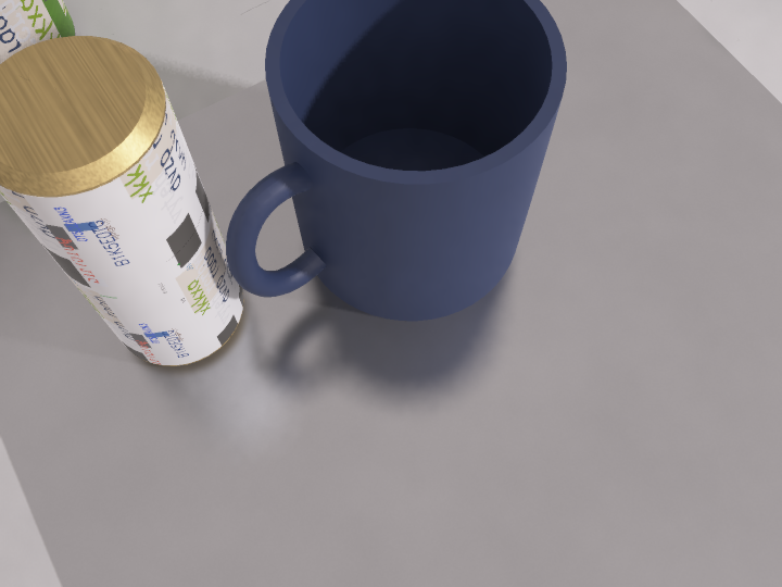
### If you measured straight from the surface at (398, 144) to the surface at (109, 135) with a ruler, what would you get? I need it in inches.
around 6.7 in

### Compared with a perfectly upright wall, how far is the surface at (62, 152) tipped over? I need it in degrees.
around 90°

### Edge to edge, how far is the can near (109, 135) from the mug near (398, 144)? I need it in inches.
around 0.2 in

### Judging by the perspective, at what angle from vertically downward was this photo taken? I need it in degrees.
around 25°

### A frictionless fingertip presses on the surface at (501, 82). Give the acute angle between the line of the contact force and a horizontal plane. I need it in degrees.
around 0°

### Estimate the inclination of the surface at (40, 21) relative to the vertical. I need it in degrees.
around 0°

